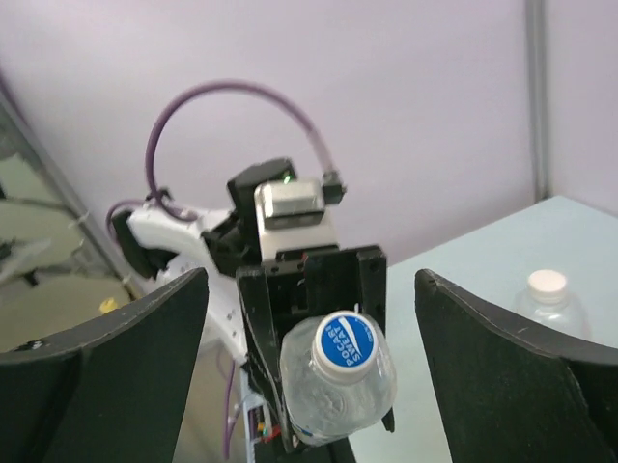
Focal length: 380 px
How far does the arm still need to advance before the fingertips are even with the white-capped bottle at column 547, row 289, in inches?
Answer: Roughly 5.1in ahead of the tips.
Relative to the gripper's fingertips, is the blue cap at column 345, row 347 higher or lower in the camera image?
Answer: The blue cap at column 345, row 347 is lower in the camera image.
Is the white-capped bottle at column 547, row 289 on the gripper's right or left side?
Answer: The white-capped bottle at column 547, row 289? right.
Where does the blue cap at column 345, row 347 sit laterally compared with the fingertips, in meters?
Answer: For the blue cap at column 345, row 347: 0.015m right.
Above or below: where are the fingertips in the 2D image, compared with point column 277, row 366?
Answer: The fingertips appear above point column 277, row 366 in the 2D image.
